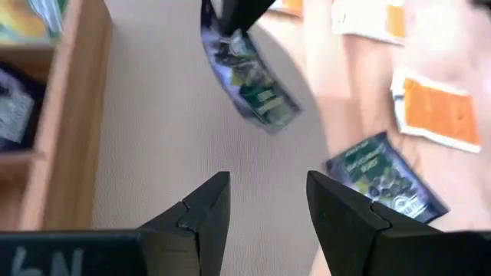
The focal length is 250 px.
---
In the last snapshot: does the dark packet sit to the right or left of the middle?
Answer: right
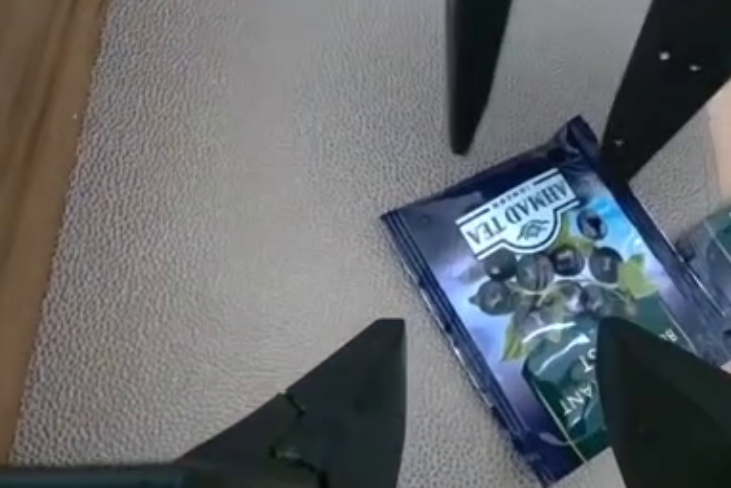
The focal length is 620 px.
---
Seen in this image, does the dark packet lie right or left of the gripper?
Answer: right
